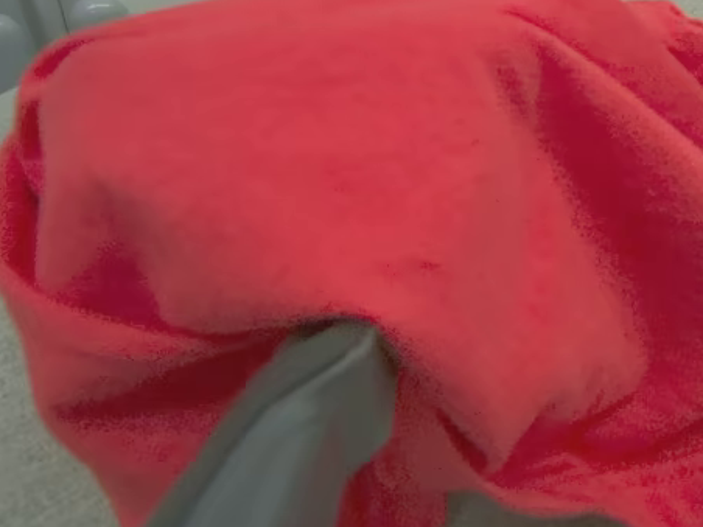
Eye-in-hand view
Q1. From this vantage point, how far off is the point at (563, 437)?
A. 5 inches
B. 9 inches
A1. A

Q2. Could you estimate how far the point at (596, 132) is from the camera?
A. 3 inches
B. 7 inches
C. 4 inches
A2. C

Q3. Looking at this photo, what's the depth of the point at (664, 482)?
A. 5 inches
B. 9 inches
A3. A

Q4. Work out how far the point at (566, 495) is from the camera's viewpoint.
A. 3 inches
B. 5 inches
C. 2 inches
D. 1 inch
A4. B

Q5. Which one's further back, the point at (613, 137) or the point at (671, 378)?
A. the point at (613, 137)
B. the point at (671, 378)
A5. B

